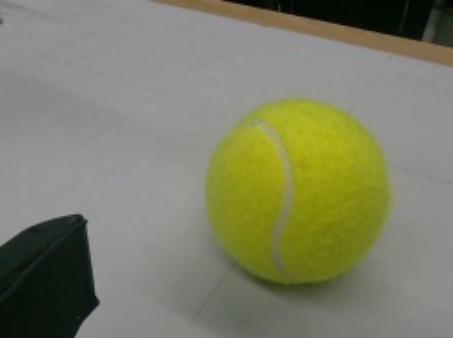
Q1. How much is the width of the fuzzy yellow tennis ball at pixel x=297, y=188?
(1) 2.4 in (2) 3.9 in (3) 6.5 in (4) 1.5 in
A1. (1) 2.4 in

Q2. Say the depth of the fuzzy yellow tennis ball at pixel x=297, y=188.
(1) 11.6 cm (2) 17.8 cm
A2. (1) 11.6 cm

